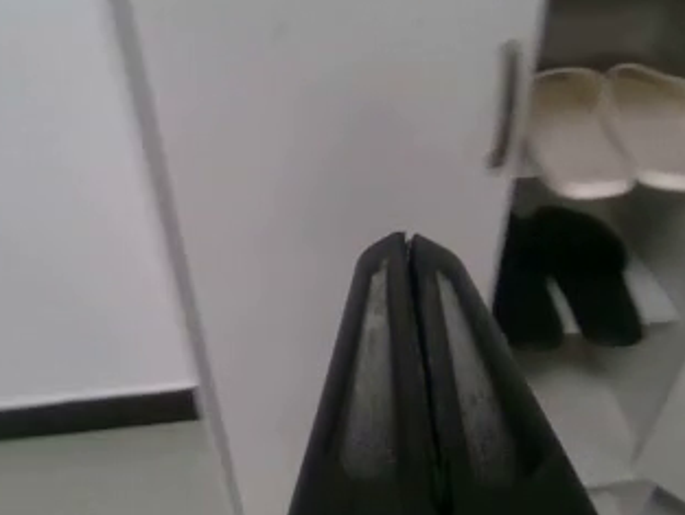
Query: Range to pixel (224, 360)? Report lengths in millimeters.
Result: 564 millimeters.
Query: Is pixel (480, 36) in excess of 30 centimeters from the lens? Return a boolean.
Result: True
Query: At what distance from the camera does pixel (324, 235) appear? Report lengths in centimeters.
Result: 49.7 centimeters.
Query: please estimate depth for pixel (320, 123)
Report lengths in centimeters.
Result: 43.7 centimeters.
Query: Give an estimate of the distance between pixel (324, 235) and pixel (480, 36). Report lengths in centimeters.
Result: 16.5 centimeters.
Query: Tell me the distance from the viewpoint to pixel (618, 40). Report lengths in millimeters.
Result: 722 millimeters.
